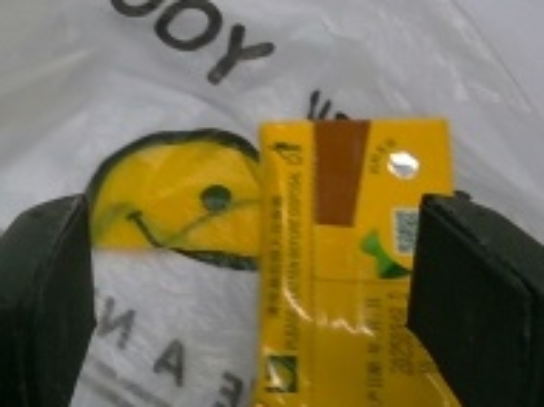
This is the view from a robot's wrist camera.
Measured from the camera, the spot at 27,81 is 24.3 cm away.
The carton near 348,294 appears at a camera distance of 13.5 cm.
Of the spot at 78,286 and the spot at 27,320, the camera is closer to the spot at 27,320.
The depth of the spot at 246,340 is 22.4 cm.
